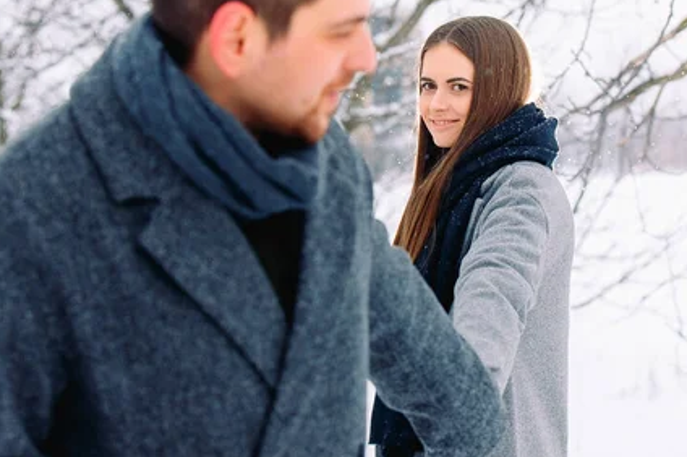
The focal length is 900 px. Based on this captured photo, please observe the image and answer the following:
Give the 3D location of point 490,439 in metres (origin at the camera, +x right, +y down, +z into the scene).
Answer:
(0.22, 0.31, 1.33)

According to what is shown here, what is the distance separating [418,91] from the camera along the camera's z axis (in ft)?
7.56

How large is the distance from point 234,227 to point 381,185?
856 centimetres

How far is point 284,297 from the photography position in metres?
1.07

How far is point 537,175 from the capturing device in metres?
1.99

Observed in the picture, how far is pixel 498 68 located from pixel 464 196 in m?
0.33

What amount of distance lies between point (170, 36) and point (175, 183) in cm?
18

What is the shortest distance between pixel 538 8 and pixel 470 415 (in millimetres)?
3057

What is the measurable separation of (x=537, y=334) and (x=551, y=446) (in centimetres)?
28

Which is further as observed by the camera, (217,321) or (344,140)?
(344,140)

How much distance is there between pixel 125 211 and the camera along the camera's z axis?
3.15 feet

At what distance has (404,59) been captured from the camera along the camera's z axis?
7610 mm

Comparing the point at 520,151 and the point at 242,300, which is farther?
the point at 520,151

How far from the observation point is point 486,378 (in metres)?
1.34

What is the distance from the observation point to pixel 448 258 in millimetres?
2036

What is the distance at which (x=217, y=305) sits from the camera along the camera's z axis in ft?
3.16

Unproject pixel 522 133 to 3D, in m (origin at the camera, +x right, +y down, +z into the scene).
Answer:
(0.41, -0.22, 2.07)

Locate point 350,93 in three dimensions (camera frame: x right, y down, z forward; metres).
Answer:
(0.06, -1.14, 7.56)

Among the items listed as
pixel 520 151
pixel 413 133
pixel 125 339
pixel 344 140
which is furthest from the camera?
pixel 413 133

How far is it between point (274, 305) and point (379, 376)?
0.29 m

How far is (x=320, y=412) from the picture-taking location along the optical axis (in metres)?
1.04

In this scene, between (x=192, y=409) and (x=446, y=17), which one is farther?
(x=446, y=17)

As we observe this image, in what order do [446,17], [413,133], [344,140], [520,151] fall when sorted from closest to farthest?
[344,140] < [520,151] < [413,133] < [446,17]
